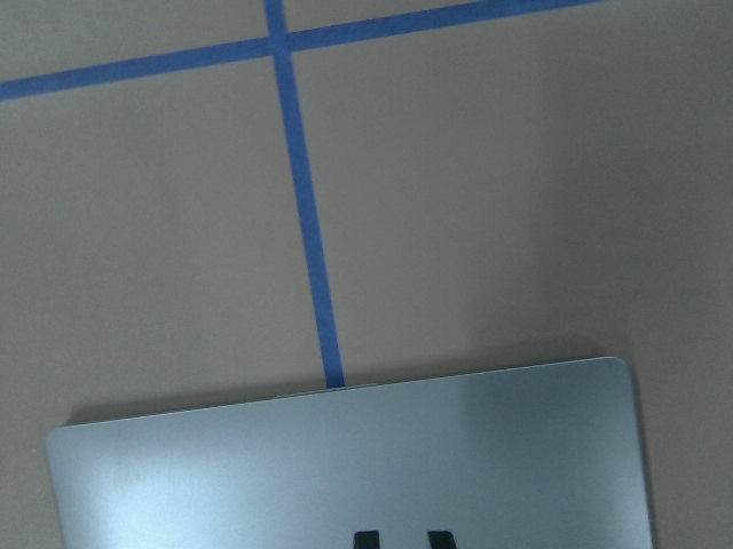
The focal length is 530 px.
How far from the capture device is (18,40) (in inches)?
11.11

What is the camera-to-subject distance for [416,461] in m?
0.279

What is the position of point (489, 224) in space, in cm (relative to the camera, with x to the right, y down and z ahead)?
(6.4, -2.7, 27.7)

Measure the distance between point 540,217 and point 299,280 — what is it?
130 mm

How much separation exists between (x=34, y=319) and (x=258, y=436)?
140 mm

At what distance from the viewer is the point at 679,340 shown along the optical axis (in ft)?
0.904

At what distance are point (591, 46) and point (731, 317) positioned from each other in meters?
0.157

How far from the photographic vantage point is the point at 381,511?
281mm

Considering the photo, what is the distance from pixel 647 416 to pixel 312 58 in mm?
257

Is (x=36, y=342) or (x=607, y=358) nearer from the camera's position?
(x=607, y=358)

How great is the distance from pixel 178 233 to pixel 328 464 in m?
0.147

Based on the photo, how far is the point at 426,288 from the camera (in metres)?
0.281

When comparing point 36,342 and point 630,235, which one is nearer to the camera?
point 630,235

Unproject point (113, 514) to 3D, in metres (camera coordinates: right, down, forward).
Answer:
(-0.138, 0.130, 0.289)

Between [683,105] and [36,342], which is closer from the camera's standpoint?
[683,105]

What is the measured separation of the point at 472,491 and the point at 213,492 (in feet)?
0.452

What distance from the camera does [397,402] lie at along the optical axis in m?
0.278

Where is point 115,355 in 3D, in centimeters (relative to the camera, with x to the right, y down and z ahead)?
(-13.8, 4.3, 29.2)

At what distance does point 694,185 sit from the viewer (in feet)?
0.886

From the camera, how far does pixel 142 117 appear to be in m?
0.282

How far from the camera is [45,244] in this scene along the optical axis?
0.290 meters
